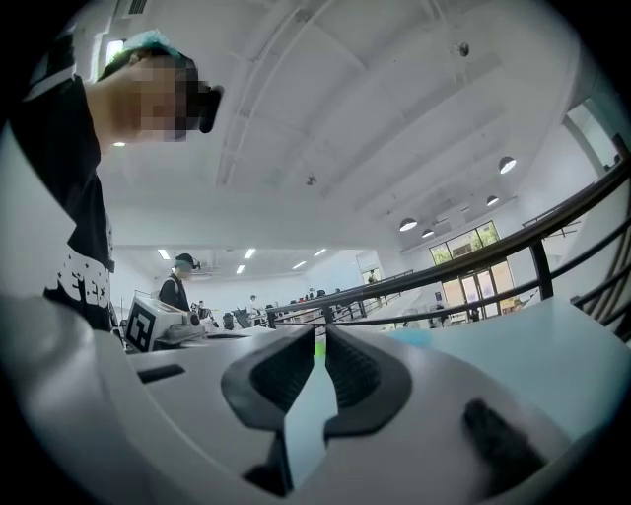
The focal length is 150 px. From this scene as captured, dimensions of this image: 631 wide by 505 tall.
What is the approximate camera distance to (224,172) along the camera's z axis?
8.005 feet

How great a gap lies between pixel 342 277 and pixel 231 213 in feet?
15.162

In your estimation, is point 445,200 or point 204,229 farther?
point 445,200

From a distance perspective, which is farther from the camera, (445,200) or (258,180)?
(445,200)

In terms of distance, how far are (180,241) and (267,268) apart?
12.392ft

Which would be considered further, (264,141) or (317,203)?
(317,203)

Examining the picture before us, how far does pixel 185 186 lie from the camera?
2209mm

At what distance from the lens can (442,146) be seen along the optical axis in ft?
9.882

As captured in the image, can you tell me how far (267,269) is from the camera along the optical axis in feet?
18.734

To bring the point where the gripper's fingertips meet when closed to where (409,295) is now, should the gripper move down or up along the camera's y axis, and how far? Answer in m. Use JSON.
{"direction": "down", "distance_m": 1.787}

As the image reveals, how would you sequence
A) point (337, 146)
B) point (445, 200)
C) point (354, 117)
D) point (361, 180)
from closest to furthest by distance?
point (354, 117) < point (337, 146) < point (361, 180) < point (445, 200)

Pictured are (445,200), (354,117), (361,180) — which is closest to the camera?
(354,117)

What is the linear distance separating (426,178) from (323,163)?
12.200 ft

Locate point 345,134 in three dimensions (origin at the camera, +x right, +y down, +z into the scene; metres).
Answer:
(0.580, -2.546, 2.642)

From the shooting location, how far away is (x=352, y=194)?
475.6 cm

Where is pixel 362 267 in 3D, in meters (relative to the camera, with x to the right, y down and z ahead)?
(1.780, 0.498, 5.887)

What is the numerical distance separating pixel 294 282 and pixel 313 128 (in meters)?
5.311

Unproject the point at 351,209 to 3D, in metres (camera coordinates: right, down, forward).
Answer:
(1.257, -1.721, 5.434)

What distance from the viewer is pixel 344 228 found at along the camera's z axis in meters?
4.886

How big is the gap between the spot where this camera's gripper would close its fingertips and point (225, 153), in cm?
307.2

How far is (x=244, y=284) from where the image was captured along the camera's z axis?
5.730 m

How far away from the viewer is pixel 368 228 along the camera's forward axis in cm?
581.0

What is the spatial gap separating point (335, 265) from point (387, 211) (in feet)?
10.461

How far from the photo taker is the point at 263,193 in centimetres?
332.5

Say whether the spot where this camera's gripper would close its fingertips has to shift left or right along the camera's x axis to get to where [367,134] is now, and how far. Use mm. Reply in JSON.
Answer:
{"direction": "right", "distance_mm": 1100}

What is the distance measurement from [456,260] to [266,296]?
6.011 metres

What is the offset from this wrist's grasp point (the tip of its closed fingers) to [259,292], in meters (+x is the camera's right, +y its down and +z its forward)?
(-2.303, 1.419, 5.553)
